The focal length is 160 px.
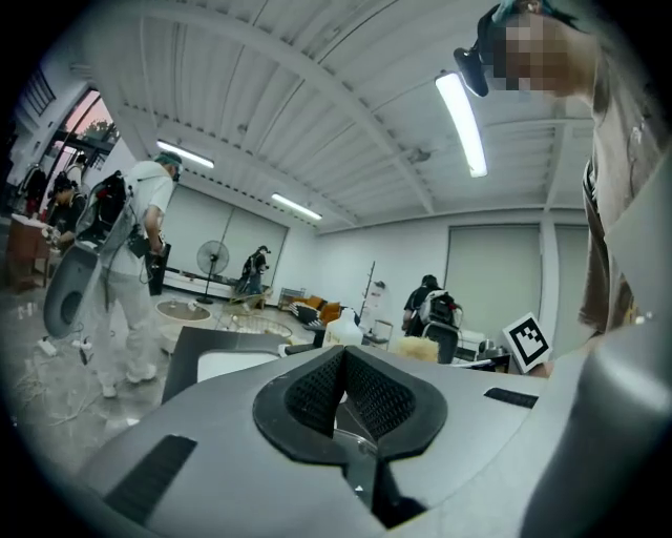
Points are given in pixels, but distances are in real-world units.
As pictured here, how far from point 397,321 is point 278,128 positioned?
3733 millimetres

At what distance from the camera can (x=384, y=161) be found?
2.094m

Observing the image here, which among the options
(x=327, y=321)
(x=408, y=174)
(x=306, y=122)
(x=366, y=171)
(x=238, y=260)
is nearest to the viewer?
(x=306, y=122)

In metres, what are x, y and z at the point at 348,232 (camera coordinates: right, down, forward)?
(0.166, -0.967, 4.516)

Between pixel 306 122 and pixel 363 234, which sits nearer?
pixel 306 122

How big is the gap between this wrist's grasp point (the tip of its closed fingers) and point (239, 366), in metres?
0.562

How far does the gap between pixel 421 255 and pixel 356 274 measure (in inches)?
61.85

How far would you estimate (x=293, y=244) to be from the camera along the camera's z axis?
16.225 feet

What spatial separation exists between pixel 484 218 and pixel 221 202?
20.120 feet

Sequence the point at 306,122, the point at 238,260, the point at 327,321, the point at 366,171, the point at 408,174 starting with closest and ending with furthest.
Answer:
1. the point at 306,122
2. the point at 408,174
3. the point at 366,171
4. the point at 327,321
5. the point at 238,260

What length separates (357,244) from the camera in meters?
4.130

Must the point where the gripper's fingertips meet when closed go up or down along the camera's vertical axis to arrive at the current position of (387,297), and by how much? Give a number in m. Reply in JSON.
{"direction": "down", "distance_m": 0.588}

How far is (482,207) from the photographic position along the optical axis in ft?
6.869

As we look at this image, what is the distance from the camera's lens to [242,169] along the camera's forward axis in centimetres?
280.6

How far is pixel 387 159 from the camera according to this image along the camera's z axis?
203.8cm

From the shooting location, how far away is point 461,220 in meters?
2.527

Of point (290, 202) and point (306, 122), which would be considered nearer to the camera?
point (306, 122)

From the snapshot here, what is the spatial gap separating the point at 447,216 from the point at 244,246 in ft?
16.623

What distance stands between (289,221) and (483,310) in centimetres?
528.6

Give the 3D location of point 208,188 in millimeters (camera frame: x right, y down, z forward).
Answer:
(-3604, -2095, 3287)

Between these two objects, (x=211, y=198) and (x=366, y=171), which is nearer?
(x=366, y=171)

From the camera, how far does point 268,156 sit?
2349 millimetres

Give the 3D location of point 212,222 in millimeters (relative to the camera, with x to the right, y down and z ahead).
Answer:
(-3512, -1195, 3535)

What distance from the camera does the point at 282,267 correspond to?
476.1cm

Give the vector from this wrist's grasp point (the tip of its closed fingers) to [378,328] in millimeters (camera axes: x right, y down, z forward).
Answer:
(642, 1064, 2605)

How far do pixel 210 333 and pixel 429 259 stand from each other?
3.184 metres

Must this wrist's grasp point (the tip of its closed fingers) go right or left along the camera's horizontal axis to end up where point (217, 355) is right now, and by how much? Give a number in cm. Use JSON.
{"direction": "left", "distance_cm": 44.8}
